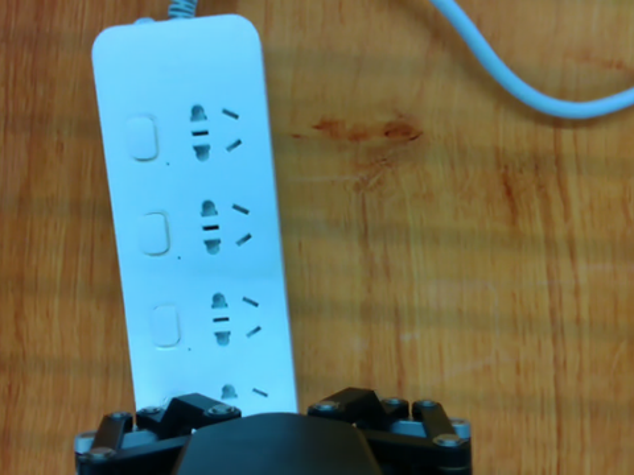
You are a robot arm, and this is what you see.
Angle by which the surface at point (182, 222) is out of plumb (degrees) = 90
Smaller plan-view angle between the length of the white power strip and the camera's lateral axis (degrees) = 85
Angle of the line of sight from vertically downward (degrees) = 5
